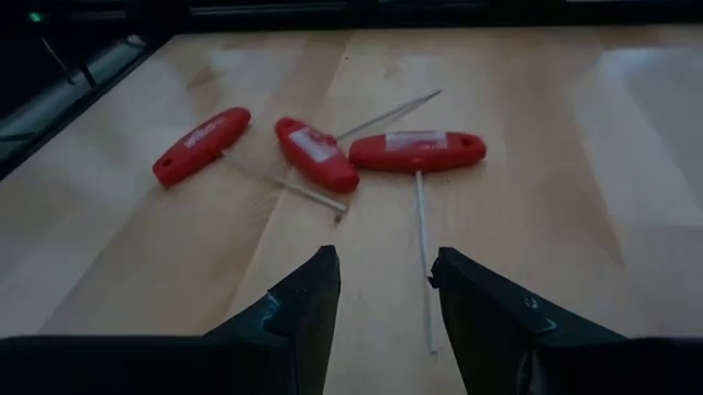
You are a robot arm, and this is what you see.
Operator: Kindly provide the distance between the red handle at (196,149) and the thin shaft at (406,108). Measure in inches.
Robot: About 5.7 in.
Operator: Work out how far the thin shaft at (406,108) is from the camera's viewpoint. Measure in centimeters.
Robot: Maybe 25.6 cm.
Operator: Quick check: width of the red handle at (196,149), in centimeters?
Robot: I'd estimate 2.4 cm.
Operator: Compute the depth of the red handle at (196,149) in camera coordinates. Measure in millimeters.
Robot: About 226 mm from the camera.
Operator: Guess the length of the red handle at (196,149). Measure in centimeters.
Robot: That's around 7.5 cm.
